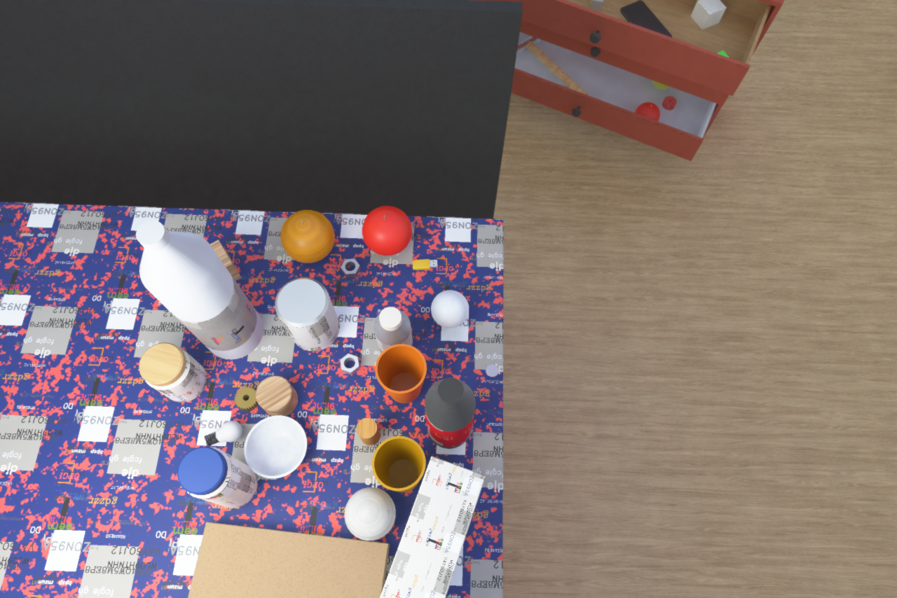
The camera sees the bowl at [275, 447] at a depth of 924 millimeters.
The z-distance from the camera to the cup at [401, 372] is 965 millimeters.
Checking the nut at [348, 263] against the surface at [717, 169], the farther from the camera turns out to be the surface at [717, 169].
